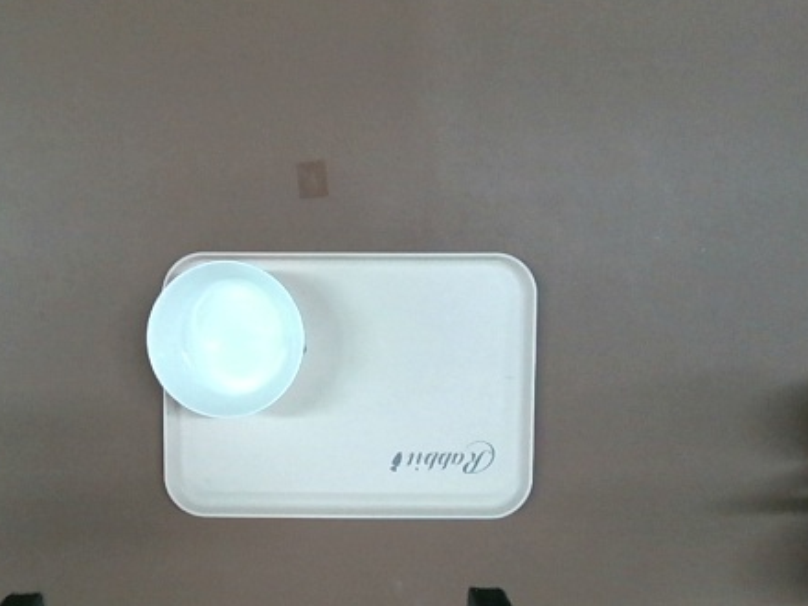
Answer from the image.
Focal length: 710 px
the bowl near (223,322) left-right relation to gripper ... left
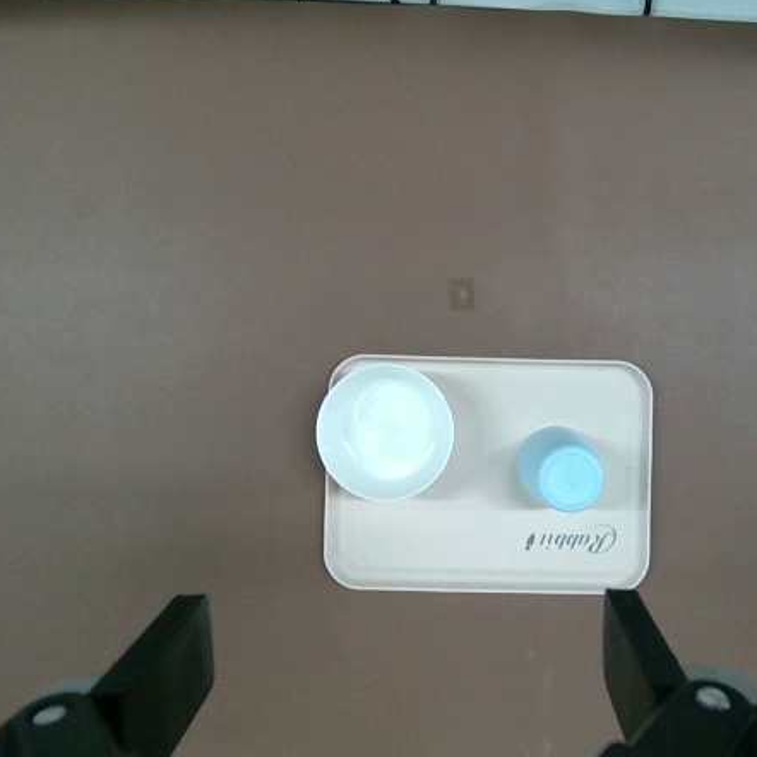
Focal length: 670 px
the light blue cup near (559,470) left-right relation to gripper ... right
